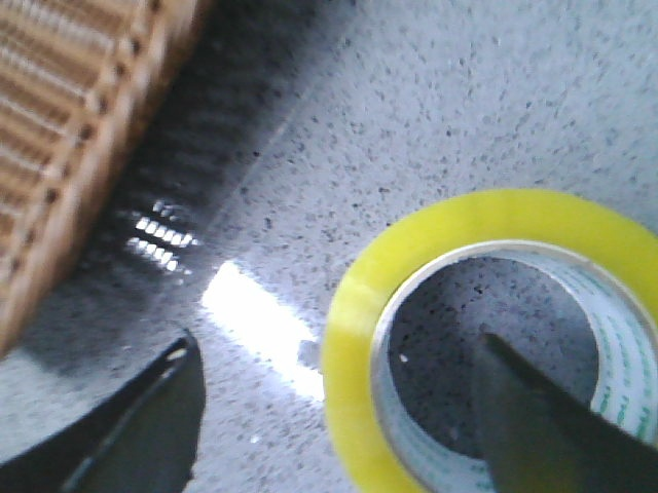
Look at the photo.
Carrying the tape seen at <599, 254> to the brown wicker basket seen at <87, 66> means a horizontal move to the left in the frame.
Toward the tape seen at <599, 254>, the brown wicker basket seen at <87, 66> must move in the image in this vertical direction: down.
